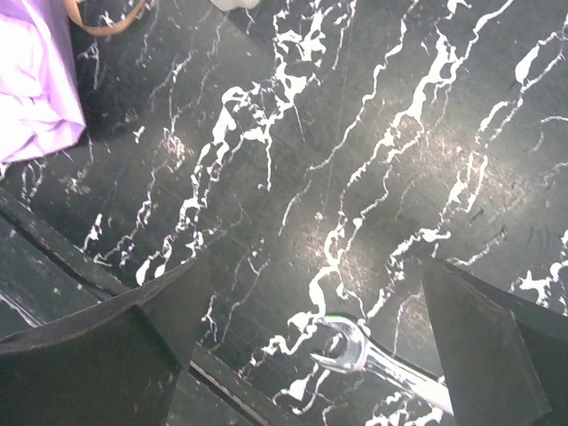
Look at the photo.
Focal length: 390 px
Measured in 3D, the distance from the point at (146,295) to the point at (539,124) is 28.1 centimeters.
Looking through the camera, the point at (146,295) is about 10.8 centimeters away.
The point at (134,331) sits 9.3 centimeters from the camera.
